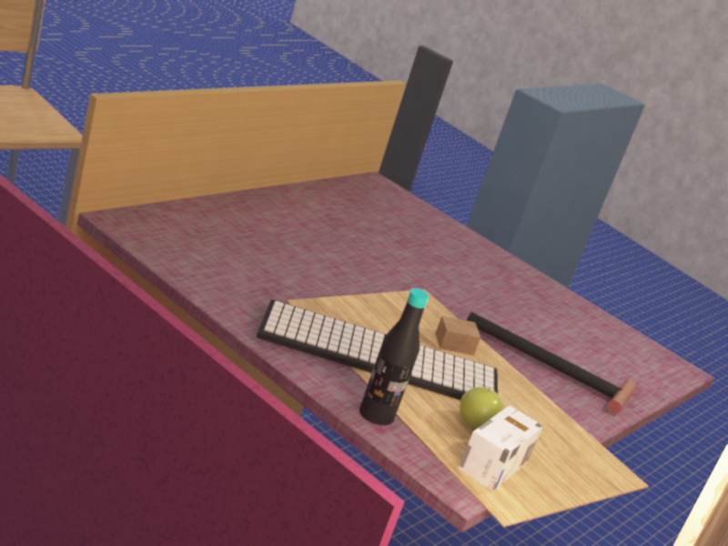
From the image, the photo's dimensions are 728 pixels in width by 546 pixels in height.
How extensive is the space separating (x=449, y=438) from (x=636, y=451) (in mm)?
1929

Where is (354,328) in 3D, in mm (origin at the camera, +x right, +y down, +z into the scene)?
(-17, 100, 1971)

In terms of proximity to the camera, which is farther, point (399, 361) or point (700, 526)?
point (399, 361)

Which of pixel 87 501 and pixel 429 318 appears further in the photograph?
pixel 429 318

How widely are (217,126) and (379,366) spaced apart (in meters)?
0.78

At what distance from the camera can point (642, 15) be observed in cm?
515.2

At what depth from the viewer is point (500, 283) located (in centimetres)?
237.5

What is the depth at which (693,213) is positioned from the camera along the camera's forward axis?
503.9 cm

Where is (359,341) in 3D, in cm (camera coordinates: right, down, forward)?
(-0.7, 12.2, 192.6)

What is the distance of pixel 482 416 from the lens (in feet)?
5.81

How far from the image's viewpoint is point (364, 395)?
5.752 ft

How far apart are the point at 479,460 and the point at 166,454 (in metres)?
0.47

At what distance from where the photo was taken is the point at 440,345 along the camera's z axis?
6.632 feet

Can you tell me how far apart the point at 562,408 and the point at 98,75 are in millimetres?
3789

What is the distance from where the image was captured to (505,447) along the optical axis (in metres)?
1.65

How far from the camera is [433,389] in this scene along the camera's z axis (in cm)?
187.5

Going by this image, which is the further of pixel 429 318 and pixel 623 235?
pixel 623 235
